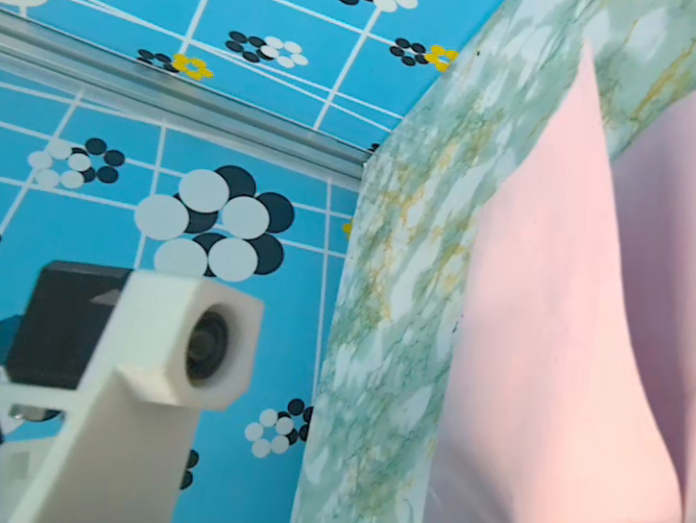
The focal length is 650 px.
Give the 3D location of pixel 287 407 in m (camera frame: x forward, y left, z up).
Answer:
(0.798, 0.055, -0.150)

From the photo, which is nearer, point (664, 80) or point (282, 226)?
point (664, 80)

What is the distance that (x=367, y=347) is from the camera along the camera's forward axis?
0.599 meters

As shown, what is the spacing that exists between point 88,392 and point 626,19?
10.84 inches

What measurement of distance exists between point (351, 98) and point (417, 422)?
1.379ft

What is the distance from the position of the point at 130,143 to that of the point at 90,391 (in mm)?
665

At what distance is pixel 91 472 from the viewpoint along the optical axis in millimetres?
196

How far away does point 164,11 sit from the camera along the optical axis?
72.7 centimetres

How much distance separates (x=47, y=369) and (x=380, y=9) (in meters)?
0.501

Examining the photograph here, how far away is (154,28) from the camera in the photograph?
2.483 ft

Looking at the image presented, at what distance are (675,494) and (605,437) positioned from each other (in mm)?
22

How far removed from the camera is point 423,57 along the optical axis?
668mm

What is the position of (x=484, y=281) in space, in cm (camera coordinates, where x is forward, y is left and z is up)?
(20.8, -4.3, -0.6)

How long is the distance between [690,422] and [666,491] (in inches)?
0.50

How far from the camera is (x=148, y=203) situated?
81.7 cm

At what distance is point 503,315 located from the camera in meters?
0.190

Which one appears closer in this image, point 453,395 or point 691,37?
point 453,395

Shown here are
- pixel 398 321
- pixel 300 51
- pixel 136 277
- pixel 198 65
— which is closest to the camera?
pixel 136 277

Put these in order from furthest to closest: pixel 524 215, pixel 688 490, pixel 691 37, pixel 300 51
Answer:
pixel 300 51
pixel 691 37
pixel 524 215
pixel 688 490

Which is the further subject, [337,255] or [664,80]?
[337,255]

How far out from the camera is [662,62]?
27.4 centimetres

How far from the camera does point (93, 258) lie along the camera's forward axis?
31.10 inches

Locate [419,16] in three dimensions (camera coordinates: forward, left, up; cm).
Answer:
(62.0, -6.5, 21.4)
